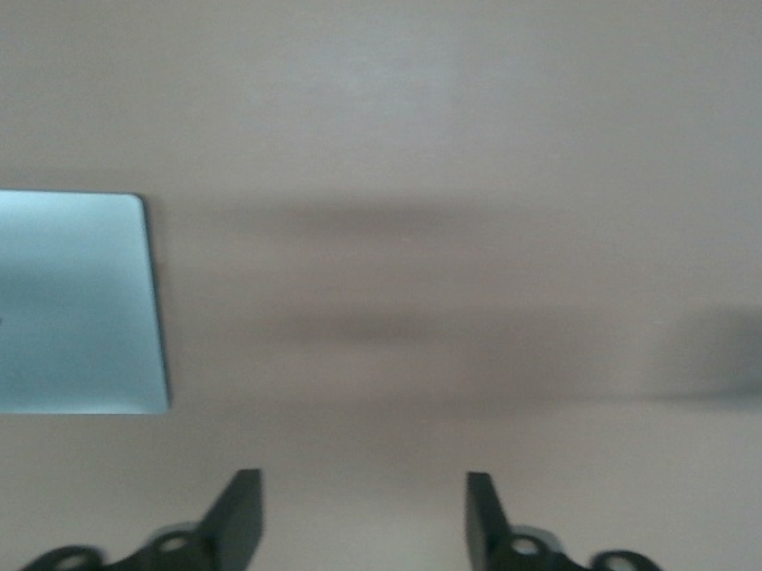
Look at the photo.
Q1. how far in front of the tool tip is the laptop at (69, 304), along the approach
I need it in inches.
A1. 11.6 in

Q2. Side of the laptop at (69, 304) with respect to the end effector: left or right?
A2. left

